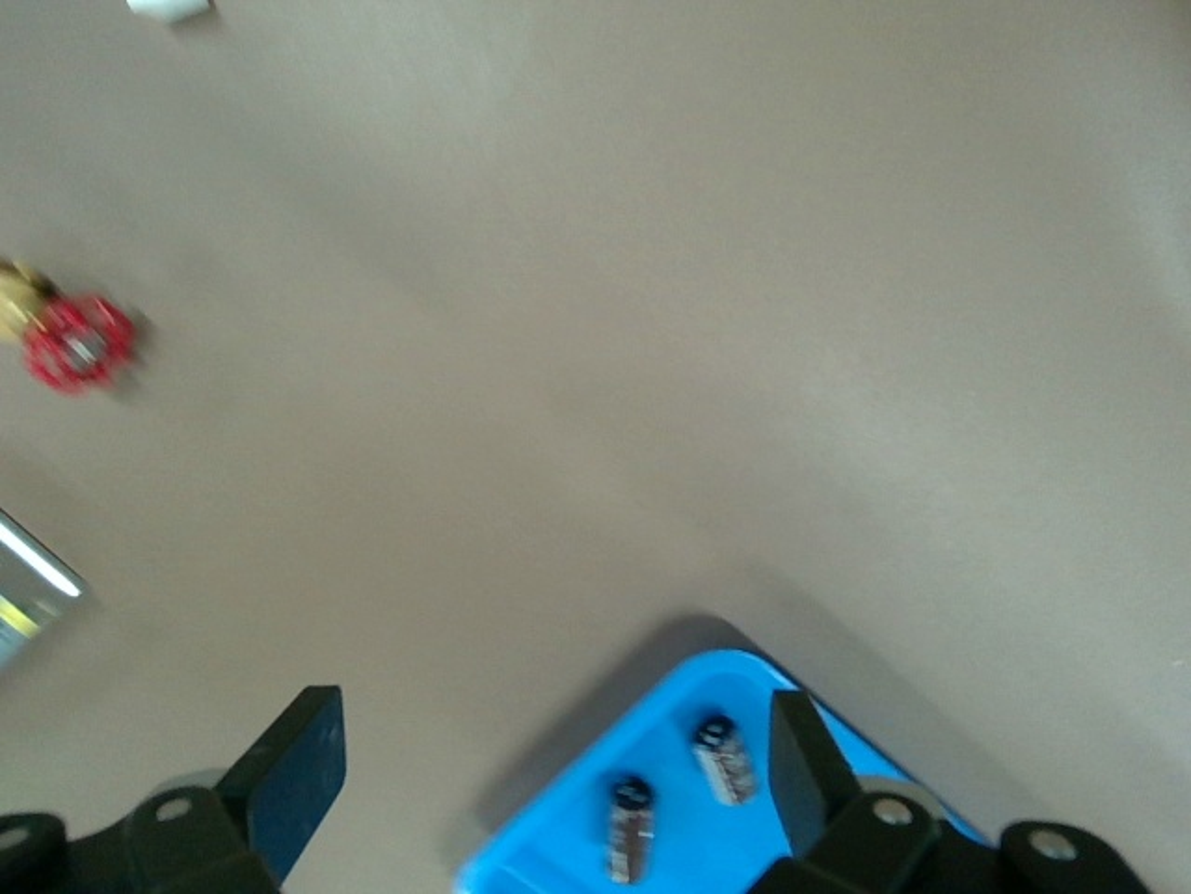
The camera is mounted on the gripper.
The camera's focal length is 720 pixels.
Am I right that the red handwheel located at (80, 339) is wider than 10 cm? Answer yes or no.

no

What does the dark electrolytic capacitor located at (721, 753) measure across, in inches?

1.2

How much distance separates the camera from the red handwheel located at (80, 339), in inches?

13.8

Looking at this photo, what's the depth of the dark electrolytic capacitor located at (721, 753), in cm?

43.3

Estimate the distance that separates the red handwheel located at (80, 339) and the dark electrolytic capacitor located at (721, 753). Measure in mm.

412

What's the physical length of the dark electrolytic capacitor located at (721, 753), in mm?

54

